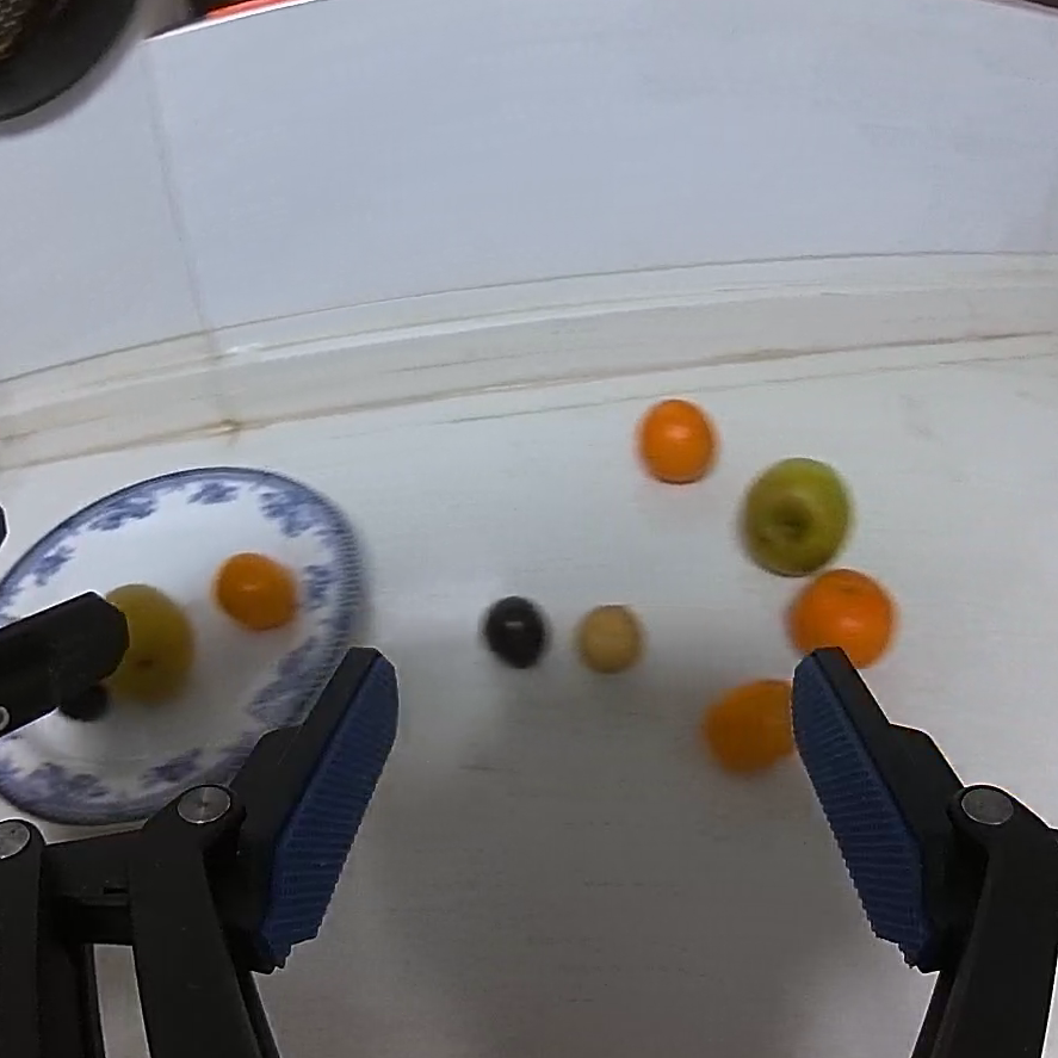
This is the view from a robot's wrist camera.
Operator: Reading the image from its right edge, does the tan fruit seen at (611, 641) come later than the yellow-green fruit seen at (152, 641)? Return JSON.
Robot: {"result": "no"}
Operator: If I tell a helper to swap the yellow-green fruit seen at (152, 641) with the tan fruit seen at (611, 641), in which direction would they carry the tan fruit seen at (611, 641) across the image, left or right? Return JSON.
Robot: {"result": "left"}
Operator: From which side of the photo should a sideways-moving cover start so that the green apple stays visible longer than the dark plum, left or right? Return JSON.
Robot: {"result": "left"}
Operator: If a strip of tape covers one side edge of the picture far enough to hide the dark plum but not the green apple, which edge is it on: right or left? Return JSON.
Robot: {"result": "left"}
